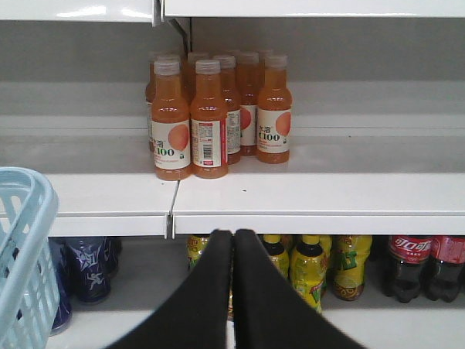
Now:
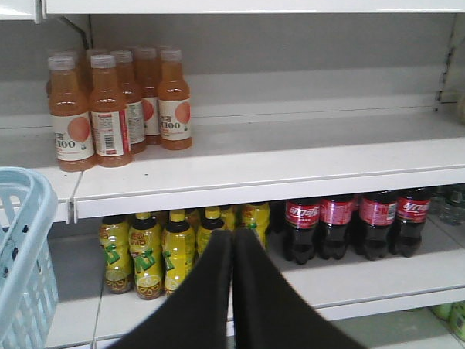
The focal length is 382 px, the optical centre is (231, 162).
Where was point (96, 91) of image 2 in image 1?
[199, 98]
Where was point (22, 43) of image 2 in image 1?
[126, 46]
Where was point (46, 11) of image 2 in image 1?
[165, 14]
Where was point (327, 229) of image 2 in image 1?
[437, 267]
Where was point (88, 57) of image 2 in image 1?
[190, 61]
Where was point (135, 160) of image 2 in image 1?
[230, 172]
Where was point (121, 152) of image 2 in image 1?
[218, 164]
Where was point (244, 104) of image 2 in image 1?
[346, 116]
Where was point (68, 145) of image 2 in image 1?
[167, 153]
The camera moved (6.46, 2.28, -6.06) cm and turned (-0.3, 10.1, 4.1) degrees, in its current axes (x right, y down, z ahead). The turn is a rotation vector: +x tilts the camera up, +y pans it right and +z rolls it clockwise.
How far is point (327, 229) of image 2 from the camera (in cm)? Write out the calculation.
Same point in image 1: (437, 267)
Lens distortion: small
Corrected for the turn = (437, 267) rotated by (0.3, -10.1, -4.1) degrees = (363, 246)
Parallax in x = 363 - 327 = 36 px
Pixels from centre = 363 - 231 = 132 px
Depth = (focal length * move right - pixels from centre * move ahead) / parallax = (382 * 6.46 - 132 * (-6.06)) / 36 = (2467.72 - (-799.92)) / 36 = 3267.64 / 36 = 90.8 cm
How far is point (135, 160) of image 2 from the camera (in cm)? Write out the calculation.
Same point in image 1: (230, 172)
Lens distortion: small
Corrected for the turn = (230, 172) rotated by (0.3, -10.1, -4.1) degrees = (163, 173)
Parallax in x = 163 - 135 = 28 px
Pixels from centre = 163 - 231 = -68 px
Depth = (focal length * move right - pixels from centre * move ahead) / parallax = (382 * 6.46 - (-68) * (-6.06)) / 28 = (2467.72 - 412.08) / 28 = 2055.64 / 28 = 73.4 cm
